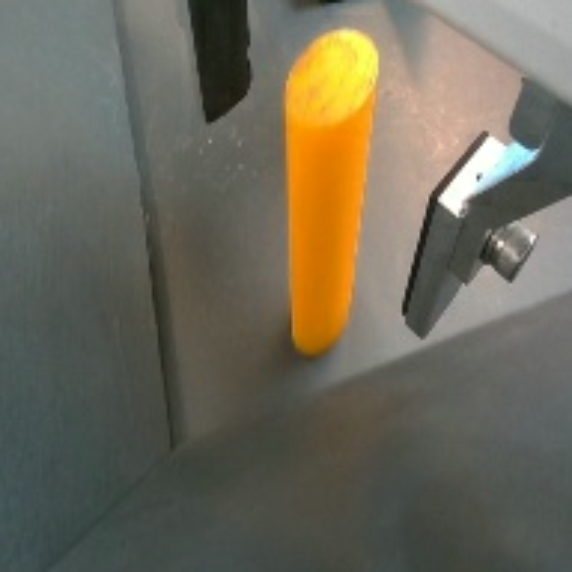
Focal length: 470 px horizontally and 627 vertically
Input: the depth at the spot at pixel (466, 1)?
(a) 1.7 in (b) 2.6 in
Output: (b)
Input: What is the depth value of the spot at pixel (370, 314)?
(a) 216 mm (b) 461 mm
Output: (a)
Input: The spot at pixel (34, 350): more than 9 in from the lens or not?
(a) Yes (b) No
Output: (b)
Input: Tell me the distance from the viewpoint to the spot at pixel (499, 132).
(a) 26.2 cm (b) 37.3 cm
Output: (a)
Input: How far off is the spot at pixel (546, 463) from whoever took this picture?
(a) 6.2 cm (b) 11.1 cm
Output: (b)
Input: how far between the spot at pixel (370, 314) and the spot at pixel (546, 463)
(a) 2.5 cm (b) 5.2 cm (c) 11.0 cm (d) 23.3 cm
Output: (c)
